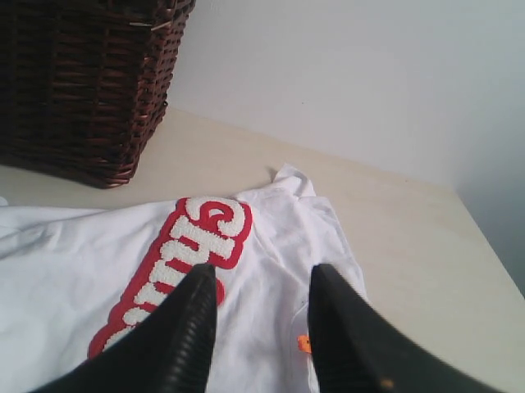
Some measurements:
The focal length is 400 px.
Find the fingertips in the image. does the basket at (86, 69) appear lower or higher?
In the image, the basket at (86, 69) appears higher than the fingertips.
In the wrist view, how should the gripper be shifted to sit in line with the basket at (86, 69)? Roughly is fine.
Aiming the tool tip at the basket without moving forward requires 169 mm left and 36 mm up.
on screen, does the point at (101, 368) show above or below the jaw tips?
In the image, the point at (101, 368) is below the jaw tips.
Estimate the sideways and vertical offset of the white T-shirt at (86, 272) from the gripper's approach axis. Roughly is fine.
To line the gripper up with the white T-shirt at (86, 272) in its own frame, it should move 155 mm left and 131 mm down.
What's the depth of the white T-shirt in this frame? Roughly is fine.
By my estimate, the white T-shirt is 364 mm from the camera.
